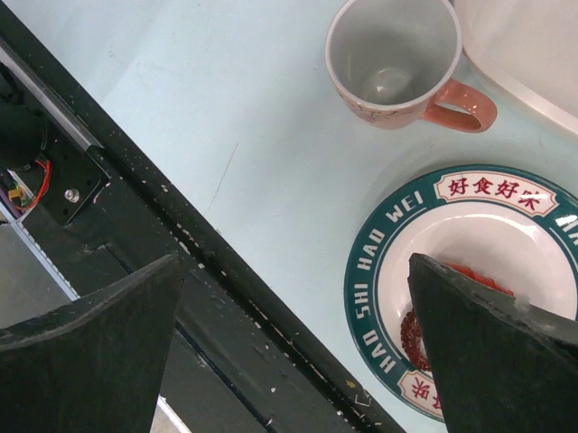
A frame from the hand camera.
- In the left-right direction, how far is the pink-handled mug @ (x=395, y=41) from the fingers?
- 7.3 cm to the right.
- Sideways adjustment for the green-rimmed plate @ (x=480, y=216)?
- 14.7 cm to the right.
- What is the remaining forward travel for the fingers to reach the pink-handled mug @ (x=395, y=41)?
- 20.0 cm.
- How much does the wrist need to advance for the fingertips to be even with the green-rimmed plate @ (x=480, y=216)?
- 11.5 cm.
